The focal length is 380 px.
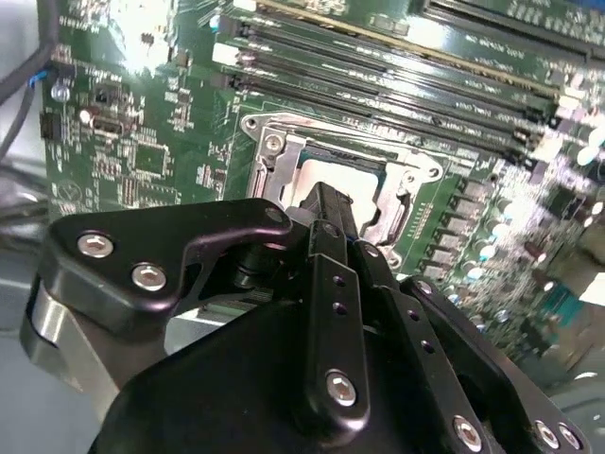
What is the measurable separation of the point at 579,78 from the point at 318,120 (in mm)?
120

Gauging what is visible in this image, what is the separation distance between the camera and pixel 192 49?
16.4cm

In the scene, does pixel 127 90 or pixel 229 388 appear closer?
pixel 229 388

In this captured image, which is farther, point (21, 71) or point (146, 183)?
point (146, 183)

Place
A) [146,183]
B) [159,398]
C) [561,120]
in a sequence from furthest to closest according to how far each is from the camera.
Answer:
[146,183] → [561,120] → [159,398]

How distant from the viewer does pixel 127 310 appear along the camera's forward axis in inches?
2.51

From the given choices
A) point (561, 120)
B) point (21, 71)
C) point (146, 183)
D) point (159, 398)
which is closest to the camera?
point (159, 398)

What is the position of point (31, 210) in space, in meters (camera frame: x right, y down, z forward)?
(-0.153, -0.008, 0.211)

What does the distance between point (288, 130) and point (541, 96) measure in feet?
0.384

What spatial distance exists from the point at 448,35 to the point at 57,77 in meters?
0.175

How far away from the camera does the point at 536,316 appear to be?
236mm

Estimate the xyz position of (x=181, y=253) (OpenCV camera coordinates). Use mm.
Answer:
(-25, 6, 79)

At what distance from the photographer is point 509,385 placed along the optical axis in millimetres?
89

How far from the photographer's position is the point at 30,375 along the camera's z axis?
17.1 centimetres

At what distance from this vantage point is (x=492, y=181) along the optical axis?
0.636 feet

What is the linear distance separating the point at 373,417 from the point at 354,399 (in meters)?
0.010

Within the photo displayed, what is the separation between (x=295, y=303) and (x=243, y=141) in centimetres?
11.5

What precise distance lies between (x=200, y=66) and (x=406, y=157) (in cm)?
10.6

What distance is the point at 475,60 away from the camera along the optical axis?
165 mm

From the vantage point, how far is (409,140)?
0.598 feet

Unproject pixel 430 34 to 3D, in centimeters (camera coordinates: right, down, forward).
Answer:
(5.6, -8.3, 16.1)

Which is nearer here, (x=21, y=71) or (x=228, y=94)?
(x=21, y=71)

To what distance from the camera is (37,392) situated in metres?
0.165
